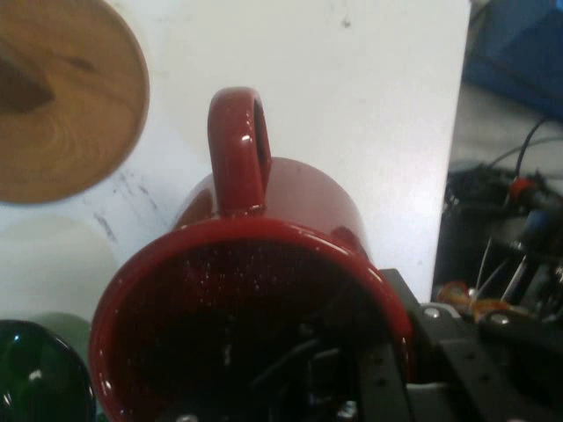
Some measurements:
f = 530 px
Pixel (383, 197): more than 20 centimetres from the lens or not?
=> yes
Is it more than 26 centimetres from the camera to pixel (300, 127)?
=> yes
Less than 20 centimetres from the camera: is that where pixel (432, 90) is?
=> no
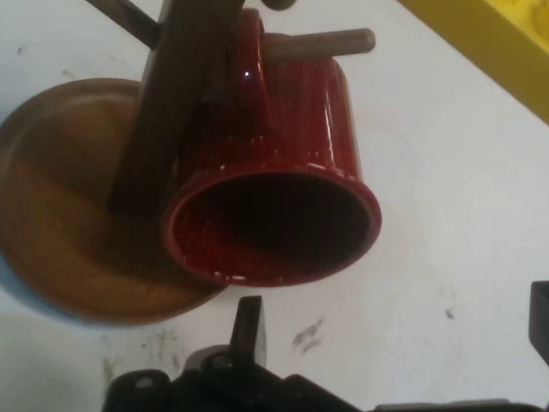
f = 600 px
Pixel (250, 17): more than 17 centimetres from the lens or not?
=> yes
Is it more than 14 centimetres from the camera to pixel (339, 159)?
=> yes
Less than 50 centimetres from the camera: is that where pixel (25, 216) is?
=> yes
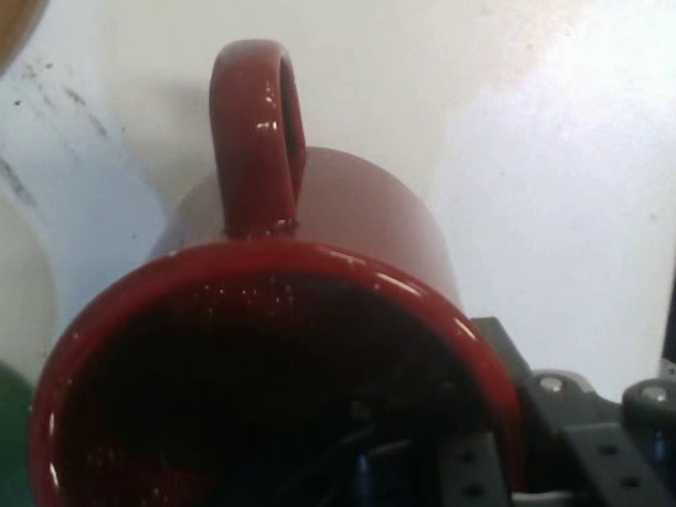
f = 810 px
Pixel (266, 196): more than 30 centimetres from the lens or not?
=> no
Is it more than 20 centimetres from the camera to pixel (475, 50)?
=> yes
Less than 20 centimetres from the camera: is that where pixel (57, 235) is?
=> no
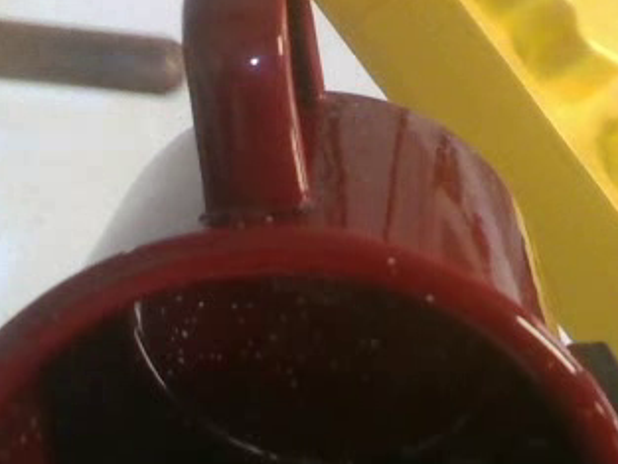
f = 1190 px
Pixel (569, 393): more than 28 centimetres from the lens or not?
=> no
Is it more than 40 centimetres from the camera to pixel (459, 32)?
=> yes
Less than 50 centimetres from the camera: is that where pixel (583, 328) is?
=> no
